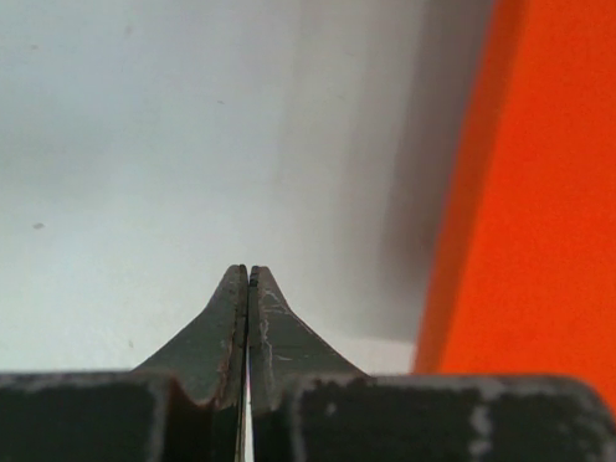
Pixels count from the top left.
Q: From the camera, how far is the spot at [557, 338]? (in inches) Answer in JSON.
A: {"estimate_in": 7}
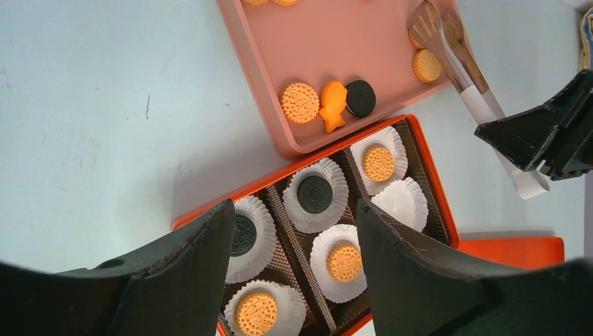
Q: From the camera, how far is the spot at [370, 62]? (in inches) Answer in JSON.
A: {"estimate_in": 16}
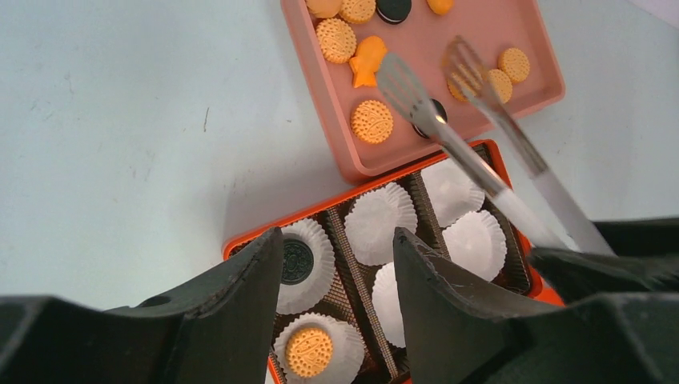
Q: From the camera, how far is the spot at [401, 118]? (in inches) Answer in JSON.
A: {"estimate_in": 16}
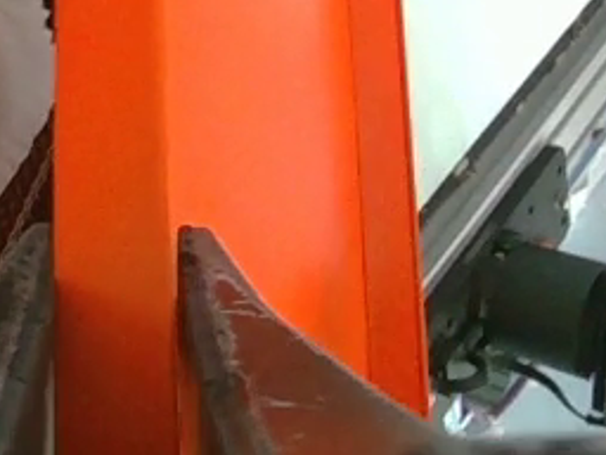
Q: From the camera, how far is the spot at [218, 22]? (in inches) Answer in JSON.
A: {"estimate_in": 8}
